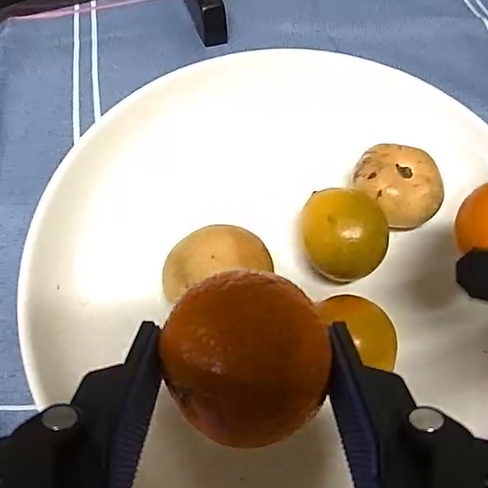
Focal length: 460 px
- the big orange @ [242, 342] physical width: 3.9 centimeters
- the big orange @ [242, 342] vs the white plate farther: the white plate
